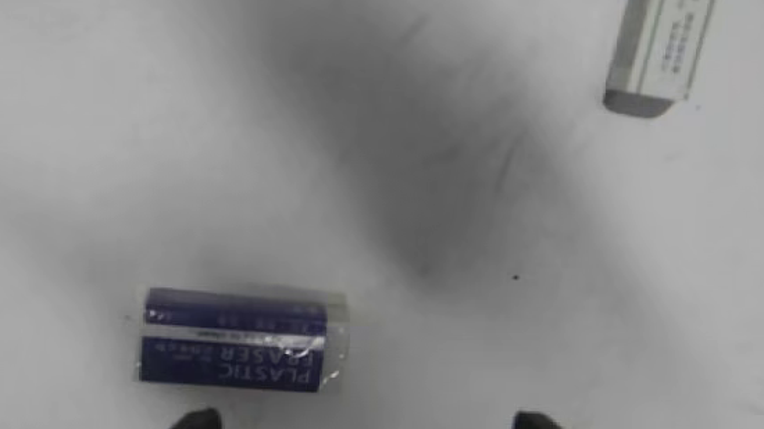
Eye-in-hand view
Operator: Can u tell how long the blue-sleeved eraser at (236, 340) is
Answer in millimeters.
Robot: ~52 mm
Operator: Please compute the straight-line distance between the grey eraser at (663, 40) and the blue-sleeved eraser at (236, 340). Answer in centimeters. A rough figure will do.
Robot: ~12 cm
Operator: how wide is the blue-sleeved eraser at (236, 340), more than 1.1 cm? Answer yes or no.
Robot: yes
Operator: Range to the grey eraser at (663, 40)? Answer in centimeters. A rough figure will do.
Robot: ~16 cm
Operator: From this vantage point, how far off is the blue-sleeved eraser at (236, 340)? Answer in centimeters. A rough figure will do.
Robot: ~16 cm
